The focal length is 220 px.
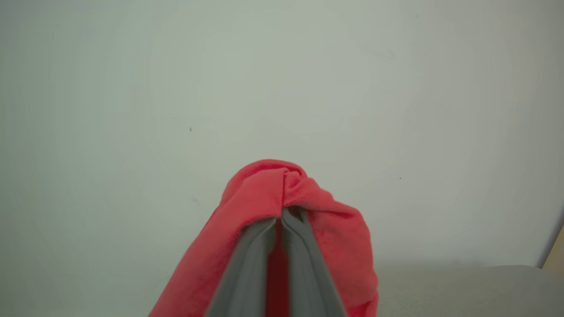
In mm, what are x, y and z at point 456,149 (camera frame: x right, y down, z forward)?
(521, -26, 618)

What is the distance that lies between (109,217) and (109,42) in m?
0.363

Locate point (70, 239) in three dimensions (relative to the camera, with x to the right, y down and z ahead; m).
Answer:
(-0.467, 0.183, 0.453)

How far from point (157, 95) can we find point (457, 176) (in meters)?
0.844

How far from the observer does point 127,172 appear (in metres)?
0.450

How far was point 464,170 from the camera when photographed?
2.117 feet

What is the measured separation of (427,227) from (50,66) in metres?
1.024

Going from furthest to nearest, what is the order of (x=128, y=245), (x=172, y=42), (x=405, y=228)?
(x=405, y=228)
(x=128, y=245)
(x=172, y=42)

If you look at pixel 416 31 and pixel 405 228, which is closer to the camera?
pixel 416 31

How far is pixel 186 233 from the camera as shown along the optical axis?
0.511 metres

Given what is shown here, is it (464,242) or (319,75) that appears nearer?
(319,75)

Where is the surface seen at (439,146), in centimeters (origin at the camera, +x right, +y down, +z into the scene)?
(45.8, -3.3, 60.3)

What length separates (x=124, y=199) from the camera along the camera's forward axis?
1.511 ft

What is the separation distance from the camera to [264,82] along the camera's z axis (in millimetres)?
468

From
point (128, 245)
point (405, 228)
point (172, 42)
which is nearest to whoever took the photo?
point (172, 42)

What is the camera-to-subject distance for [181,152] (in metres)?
0.465

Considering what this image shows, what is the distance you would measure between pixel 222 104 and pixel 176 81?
3.89 inches

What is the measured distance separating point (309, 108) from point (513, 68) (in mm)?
654

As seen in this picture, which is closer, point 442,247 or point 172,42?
point 172,42

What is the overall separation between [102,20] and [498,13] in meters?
0.948

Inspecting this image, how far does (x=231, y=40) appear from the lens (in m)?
0.433

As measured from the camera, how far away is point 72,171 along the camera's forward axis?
424mm

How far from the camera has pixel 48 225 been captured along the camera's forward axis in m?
0.436
